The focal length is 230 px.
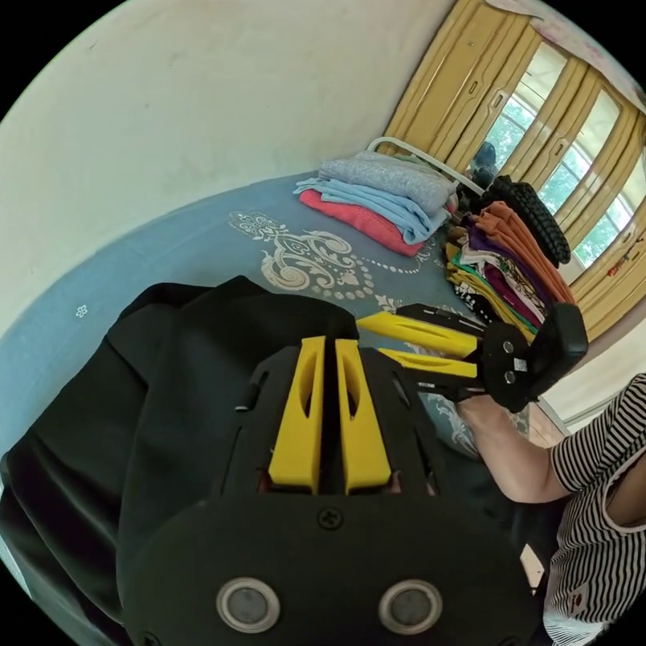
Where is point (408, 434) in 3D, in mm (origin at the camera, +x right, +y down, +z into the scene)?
(29, 37, 67)

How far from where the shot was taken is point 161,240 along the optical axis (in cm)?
30.9

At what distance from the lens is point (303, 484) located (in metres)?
0.06

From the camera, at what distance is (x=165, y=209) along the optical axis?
360mm

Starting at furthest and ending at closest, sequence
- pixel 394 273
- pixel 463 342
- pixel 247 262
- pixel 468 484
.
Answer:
pixel 394 273 → pixel 247 262 → pixel 468 484 → pixel 463 342

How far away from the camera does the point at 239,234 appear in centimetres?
37.0

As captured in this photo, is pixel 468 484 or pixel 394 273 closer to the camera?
pixel 468 484

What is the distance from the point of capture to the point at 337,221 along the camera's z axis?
1.629 ft

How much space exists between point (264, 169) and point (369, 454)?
671 mm

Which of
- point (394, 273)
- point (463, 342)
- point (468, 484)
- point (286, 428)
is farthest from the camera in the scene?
point (394, 273)

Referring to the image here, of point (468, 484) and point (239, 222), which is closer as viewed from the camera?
point (468, 484)

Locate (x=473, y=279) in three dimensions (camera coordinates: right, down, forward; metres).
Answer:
(0.329, -0.105, 0.428)

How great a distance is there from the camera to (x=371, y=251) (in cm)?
45.5

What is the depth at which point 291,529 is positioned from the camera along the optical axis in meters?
0.04

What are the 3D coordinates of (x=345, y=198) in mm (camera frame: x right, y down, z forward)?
(46, -263, 440)

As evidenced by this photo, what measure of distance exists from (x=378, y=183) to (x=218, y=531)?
515mm

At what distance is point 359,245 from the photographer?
45.7 centimetres

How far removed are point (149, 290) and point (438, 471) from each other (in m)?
0.26

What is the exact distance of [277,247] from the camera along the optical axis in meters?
0.37

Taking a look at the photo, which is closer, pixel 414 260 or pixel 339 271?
pixel 339 271

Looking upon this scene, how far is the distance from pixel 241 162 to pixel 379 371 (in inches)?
23.07

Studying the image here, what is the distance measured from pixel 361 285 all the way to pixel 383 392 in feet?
1.01

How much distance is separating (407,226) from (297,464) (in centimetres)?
44.4
